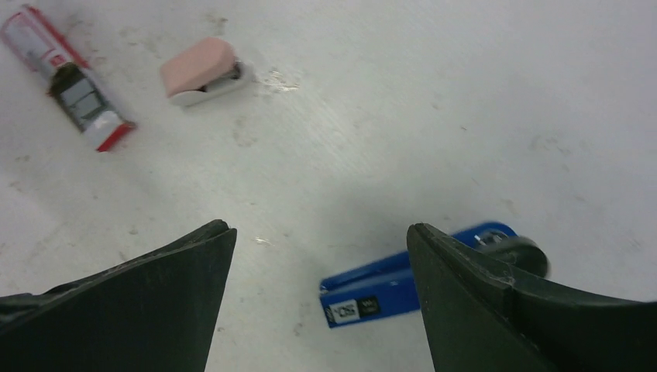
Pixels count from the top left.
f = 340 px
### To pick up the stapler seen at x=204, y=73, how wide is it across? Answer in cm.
5.7 cm.

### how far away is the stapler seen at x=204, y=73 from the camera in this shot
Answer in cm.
23.1 cm.

